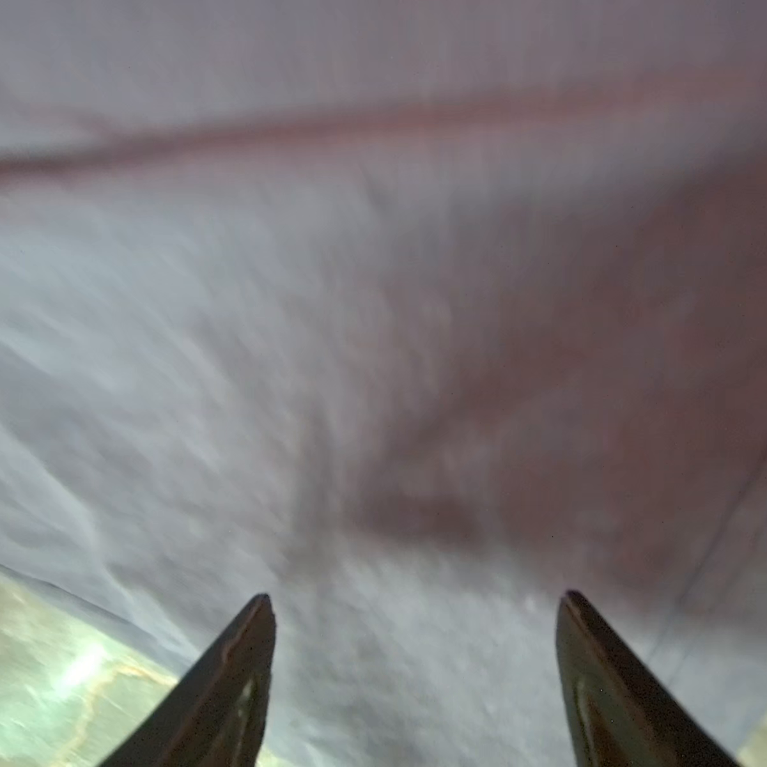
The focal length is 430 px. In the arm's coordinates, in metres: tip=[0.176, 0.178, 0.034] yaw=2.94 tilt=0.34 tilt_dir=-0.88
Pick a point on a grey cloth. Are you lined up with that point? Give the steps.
Grey cloth: at (395, 312)
Where the gripper would land: (430, 547)
Error right in the image ~ -0.009 m
Error up in the image ~ 0.060 m
Image right, in the arm's axes = (cos(yaw), sin(yaw)) = (cos(2.94), sin(2.94)) = (-0.980, 0.200)
Image up, in the arm's axes = (-sin(yaw), cos(yaw)) = (-0.200, -0.980)
Move = error right * image right + error up * image up = -0.009 * (-0.980, 0.200) + 0.060 * (-0.200, -0.980) = (-0.003, -0.061) m
New position = tip + move = (0.176, 0.178) + (-0.003, -0.061) = (0.173, 0.117) m
Length of the move = sqrt((-0.003)**2 + (-0.061)**2) = 0.061 m
Lined up (within 0.02 m)? 0.061 >= 0.02, so no
